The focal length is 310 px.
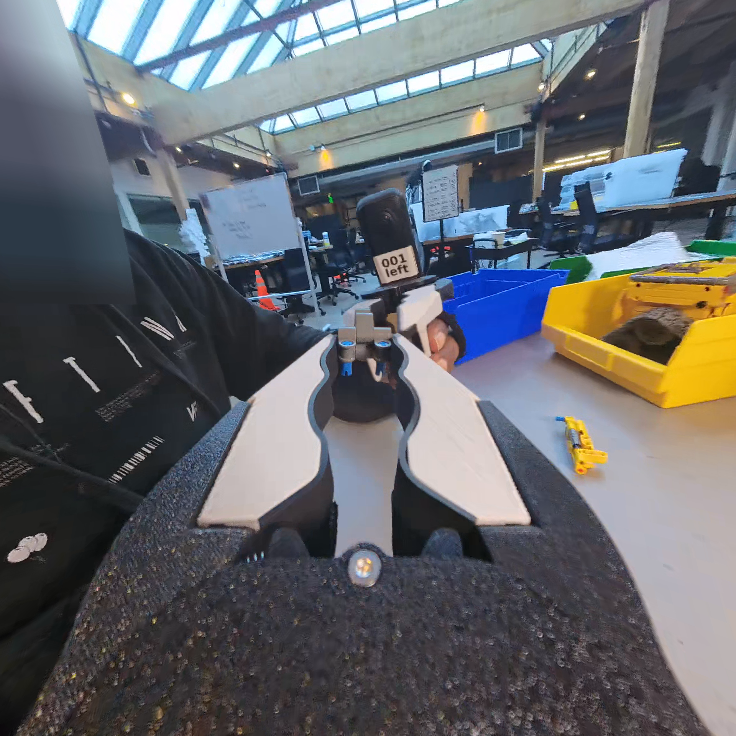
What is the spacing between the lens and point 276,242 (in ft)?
9.157

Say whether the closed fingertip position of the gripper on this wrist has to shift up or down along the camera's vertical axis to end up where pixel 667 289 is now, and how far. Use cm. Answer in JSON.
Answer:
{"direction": "up", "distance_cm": 8.0}

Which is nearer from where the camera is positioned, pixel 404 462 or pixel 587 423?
pixel 404 462

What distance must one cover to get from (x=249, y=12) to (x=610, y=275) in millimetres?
6365

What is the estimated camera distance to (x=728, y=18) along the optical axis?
156.58 inches

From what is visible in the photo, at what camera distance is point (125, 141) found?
477.6 cm

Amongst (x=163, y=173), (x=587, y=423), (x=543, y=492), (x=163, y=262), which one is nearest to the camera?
(x=543, y=492)

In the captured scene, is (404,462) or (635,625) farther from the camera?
(404,462)

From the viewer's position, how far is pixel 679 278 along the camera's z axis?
0.356 metres

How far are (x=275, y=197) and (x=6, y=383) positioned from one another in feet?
9.508

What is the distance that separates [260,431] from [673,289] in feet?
1.613

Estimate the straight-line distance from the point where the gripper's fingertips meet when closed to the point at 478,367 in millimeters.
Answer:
387

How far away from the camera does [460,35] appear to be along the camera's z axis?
3753 mm

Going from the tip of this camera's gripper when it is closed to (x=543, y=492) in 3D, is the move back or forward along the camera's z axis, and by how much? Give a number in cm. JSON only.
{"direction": "back", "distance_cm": 8.5}

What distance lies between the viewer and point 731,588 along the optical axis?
180mm

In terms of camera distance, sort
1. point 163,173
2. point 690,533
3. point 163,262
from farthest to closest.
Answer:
point 163,173 > point 163,262 > point 690,533

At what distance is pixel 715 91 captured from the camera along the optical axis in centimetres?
439.5

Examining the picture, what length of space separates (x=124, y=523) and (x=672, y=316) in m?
0.580

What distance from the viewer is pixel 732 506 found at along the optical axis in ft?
0.735

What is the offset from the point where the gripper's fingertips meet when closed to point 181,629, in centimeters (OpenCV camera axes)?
(-2.7, 5.2, -10.8)

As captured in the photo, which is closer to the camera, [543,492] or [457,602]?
[457,602]

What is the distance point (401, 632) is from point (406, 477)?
0.030 m

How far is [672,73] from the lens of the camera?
464.6 cm

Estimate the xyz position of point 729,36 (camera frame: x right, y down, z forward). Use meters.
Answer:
(4.833, -4.428, 4.126)

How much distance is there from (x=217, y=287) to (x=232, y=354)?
9.5cm

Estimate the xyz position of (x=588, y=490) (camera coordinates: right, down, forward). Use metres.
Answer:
(0.183, 0.102, 0.255)

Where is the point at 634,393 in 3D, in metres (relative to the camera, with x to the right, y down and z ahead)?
(0.316, 0.030, 0.366)
